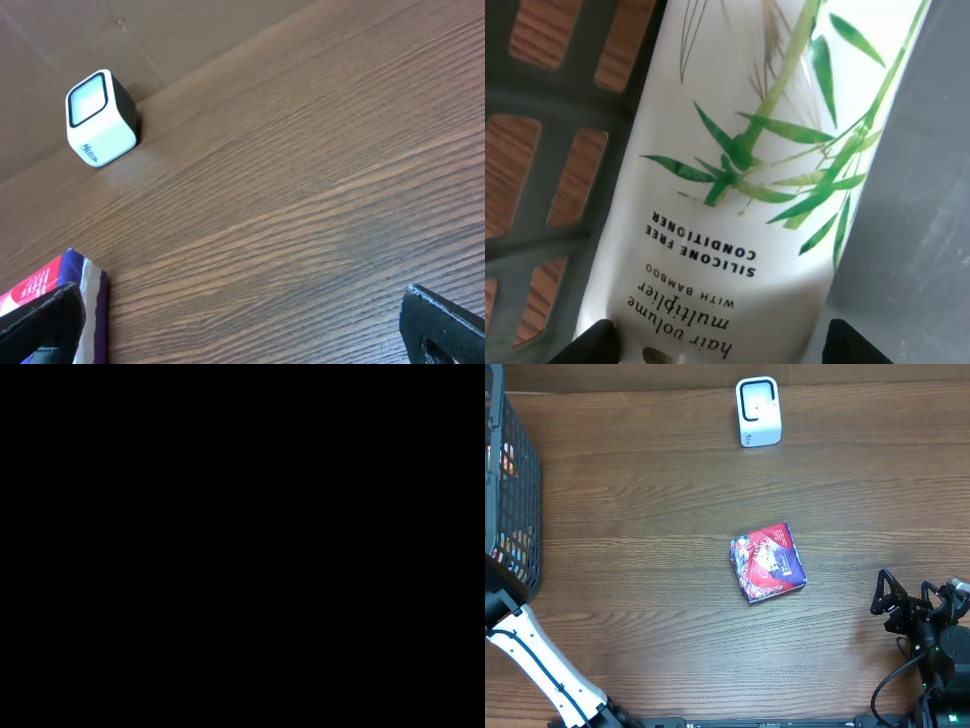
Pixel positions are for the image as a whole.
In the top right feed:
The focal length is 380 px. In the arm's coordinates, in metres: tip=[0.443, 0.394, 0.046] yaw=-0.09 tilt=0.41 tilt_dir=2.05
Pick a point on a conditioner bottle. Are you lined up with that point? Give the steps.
Conditioner bottle: at (747, 205)
Going straight down, the gripper lands at: (710, 340)
Gap right in the image ≈ 0.011 m
Gap up in the image ≈ 0.036 m
Image right, in the arm's axes = (cos(yaw), sin(yaw)) = (cos(-0.09), sin(-0.09)) = (0.996, -0.090)
Image up, in the arm's axes = (-sin(yaw), cos(yaw)) = (0.090, 0.996)
Move = gap right × image right + gap up × image up = 0.011 × (0.996, -0.090) + 0.036 × (0.090, 0.996) = (0.014, 0.035) m
Goal = tip + move = (0.443, 0.394) + (0.014, 0.035) = (0.457, 0.429) m
Length of the move = √(0.014² + 0.035²) = 0.038 m
Lined up (within 0.02 m)? 0.038 ≥ 0.02, so no
